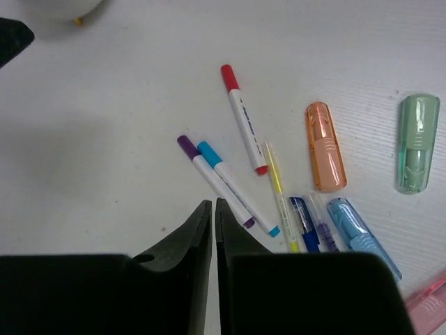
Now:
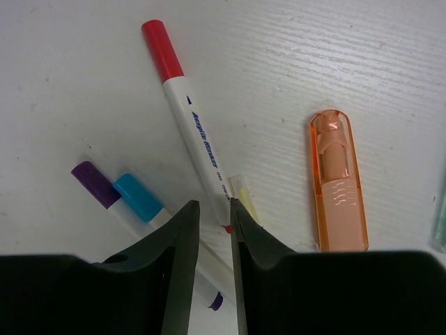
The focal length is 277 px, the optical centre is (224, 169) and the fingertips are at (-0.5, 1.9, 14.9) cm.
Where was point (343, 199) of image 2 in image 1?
[326, 149]
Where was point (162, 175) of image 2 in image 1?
[223, 142]
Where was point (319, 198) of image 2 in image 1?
[313, 152]
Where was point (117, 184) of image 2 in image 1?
[198, 147]
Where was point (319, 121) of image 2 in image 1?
[311, 108]
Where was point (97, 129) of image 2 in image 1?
[192, 119]
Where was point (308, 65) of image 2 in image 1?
[305, 81]
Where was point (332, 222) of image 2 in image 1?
[321, 164]
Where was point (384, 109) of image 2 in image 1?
[351, 102]
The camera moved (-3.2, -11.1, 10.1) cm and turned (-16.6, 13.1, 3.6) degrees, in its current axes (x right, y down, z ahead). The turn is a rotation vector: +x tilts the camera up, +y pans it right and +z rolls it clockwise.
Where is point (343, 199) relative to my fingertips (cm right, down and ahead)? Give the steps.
Same point in image 1: (326, 149)
Lens distortion: small
With the camera's turn undone = (326, 149) rotated by (16.6, -13.1, -3.6) degrees = (259, 63)
Shift in y = 63 - 199 = -136 px
Pixels from centre = 63 - 169 = -106 px
Depth = (focal length * move down - pixels from centre * move ahead) / shift = (277 * (-11.1) - (-106) * 10.1) / (-136) = (-3074.7 - (-1070.6)) / (-136) = -2004.1 / (-136) = 14.7 cm
Right of the camera = (x - centre x) * depth / focal length = (343 - 224) * 14.7 / 277 = 6.3 cm
Down from the camera = (y - centre y) * depth / focal length = (199 - 169) * 14.7 / 277 = 1.6 cm
Offset = (right, down, depth) - fingertips = (6.3, 1.6, 14.7) - (-0.5, 1.9, 14.9) = (6.8, -0.3, -0.2) cm
If I closed now, would that point be between the fingertips? no
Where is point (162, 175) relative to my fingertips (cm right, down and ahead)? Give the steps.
Same point in image 1: (223, 142)
Lens distortion: small
With the camera's turn undone = (223, 142) rotated by (16.6, -13.1, -3.6) degrees = (151, 56)
Shift in y = 56 - 175 = -119 px
Pixels from centre = 56 - 169 = -113 px
Depth = (focal length * move down - pixels from centre * move ahead) / shift = (277 * (-11.1) - (-113) * 10.1) / (-119) = (-3074.7 - (-1141.3)) / (-119) = -1933.4 / (-119) = 16.2 cm
Right of the camera = (x - centre x) * depth / focal length = (162 - 224) * 16.2 / 277 = -3.6 cm
Down from the camera = (y - centre y) * depth / focal length = (175 - 169) * 16.2 / 277 = 0.4 cm
Offset = (right, down, depth) - fingertips = (-3.6, 0.4, 16.2) - (-0.5, 1.9, 14.9) = (-3.1, -1.5, 1.3) cm
If I closed now, would that point be between the fingertips? no
